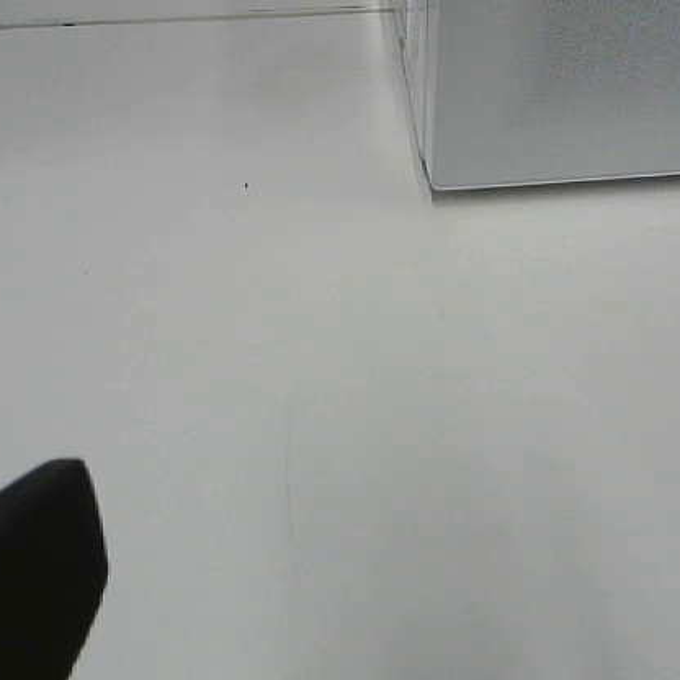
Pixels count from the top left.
<question>Work out how far the gripper fingertips are from the microwave @ [533, 90].</question>
<answer>0.418 m.</answer>
